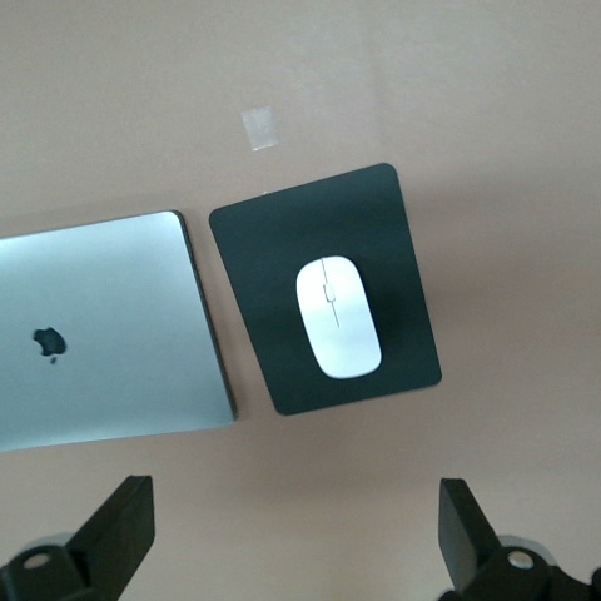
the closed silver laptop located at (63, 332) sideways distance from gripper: 0.24 meters to the left
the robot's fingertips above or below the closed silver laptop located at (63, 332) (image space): below
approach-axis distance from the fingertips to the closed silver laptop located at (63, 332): 0.28 meters
